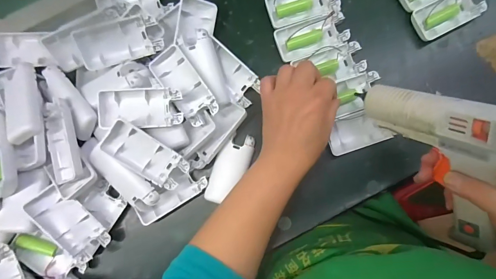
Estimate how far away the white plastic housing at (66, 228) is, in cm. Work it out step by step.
Opposite edges: (32, 199), (91, 259)
Actual size: about 10.0 cm
Size in pixels = sqrt((91 - 32)^2 + (259 - 199)^2) = 84 px
Focal length: about 300 px
Depth = focal length * actual size / size in pixels = 300 * 10.0 / 84 = 35.7 cm
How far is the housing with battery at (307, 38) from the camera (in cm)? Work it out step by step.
Opposite edges: (278, 52), (349, 30)
Actual size: about 9.7 cm
Size in pixels = sqrt((349 - 278)^2 + (52 - 30)^2) = 74 px
Depth = focal length * actual size / size in pixels = 300 * 9.7 / 74 = 39.3 cm
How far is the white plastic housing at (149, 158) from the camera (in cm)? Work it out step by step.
Opposite edges: (113, 124), (185, 171)
Actual size: about 10.1 cm
Size in pixels = sqrt((185 - 113)^2 + (171 - 124)^2) = 86 px
Depth = focal length * actual size / size in pixels = 300 * 10.1 / 86 = 35.2 cm
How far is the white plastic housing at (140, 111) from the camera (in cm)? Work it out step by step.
Opposite edges: (98, 115), (182, 113)
Actual size: about 10.0 cm
Size in pixels = sqrt((182 - 98)^2 + (115 - 113)^2) = 84 px
Depth = focal length * actual size / size in pixels = 300 * 10.0 / 84 = 35.7 cm
